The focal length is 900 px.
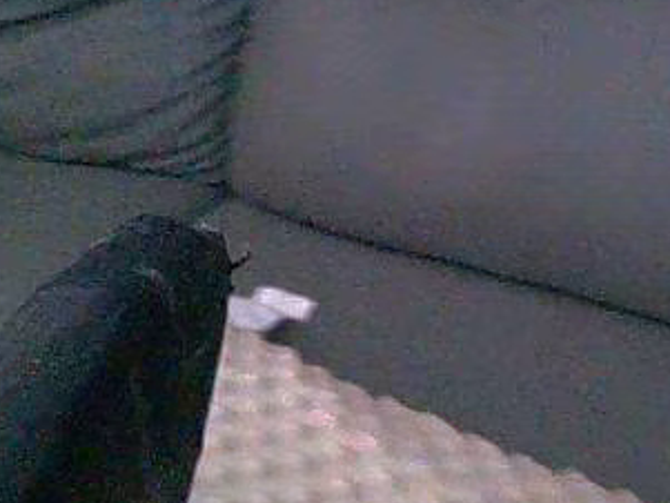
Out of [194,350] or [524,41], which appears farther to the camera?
[524,41]

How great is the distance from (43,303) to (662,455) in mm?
492

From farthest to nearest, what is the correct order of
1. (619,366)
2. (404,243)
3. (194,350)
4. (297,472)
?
(404,243)
(619,366)
(297,472)
(194,350)

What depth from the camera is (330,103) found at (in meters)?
0.699

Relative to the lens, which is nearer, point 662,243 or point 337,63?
point 662,243

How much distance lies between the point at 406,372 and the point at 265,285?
0.142 meters

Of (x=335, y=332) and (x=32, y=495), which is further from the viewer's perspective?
(x=335, y=332)

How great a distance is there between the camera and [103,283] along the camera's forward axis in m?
0.079

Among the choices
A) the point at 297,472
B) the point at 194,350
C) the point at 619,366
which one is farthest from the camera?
the point at 619,366

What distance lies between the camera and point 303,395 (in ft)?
1.625

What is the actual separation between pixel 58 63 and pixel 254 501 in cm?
49.5

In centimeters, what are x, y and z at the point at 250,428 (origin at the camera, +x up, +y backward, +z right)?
(-9.0, -48.0, -4.1)

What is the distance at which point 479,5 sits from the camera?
0.627 m

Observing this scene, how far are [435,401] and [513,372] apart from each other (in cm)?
5.5

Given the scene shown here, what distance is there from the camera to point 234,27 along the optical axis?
0.765m

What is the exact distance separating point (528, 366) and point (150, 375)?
1.698ft

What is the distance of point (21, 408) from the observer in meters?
0.068

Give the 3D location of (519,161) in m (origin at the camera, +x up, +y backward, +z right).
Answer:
(0.063, -0.617, 0.130)

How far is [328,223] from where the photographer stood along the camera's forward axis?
71.8 centimetres

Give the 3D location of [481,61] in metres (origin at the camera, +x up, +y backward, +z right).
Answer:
(0.135, -0.626, 0.105)

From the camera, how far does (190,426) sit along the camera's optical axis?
9.2 centimetres

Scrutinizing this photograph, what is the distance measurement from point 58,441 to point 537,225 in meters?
0.575

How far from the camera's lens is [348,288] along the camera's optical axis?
2.159 ft
